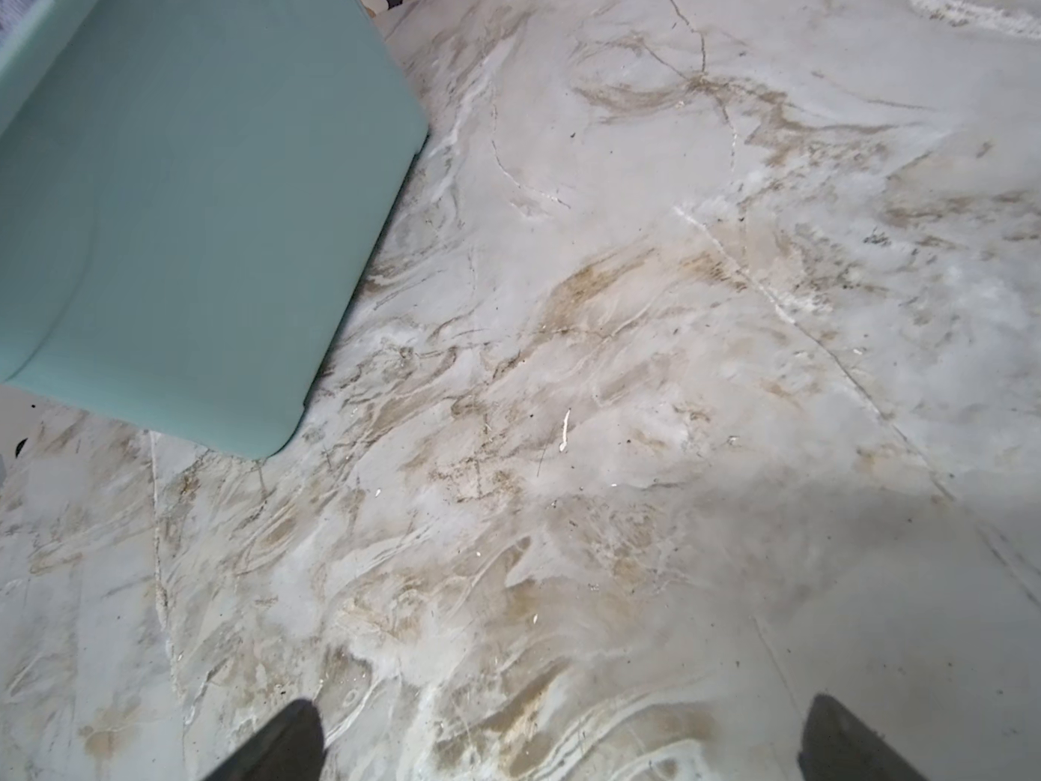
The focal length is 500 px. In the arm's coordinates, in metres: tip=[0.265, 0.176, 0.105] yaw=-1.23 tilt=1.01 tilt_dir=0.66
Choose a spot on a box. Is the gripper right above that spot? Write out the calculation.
Box: pixel (149, 210)
Spot straight below the gripper: (684, 721)
Offset right in the image ≈ -0.196 m
Offset up in the image ≈ 0.190 m
Image right, in the arm's axes = (cos(yaw), sin(yaw)) = (cos(-1.23), sin(-1.23)) = (0.334, -0.942)
Image up, in the arm's axes = (-sin(yaw), cos(yaw)) = (0.942, 0.334)
Move = offset right × image right + offset up × image up = -0.196 × (0.334, -0.942) + 0.190 × (0.942, 0.334) = (0.114, 0.248) m
Goal = tip + move = (0.265, 0.176) + (0.114, 0.248) = (0.379, 0.424) m
Distance to move = √(0.114² + 0.248²) = 0.273 m
Lined up (within 0.02 m)? 0.273 ≥ 0.02, so no
